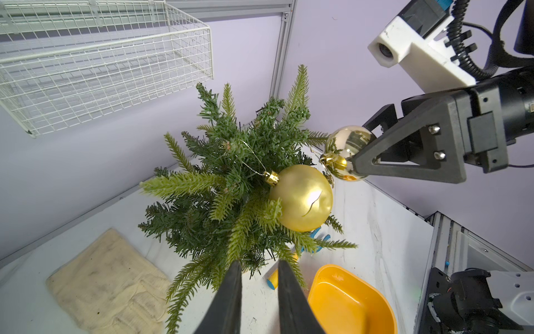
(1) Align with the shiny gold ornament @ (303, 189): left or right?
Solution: Right
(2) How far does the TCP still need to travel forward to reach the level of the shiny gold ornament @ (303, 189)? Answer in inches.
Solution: 2.7 inches
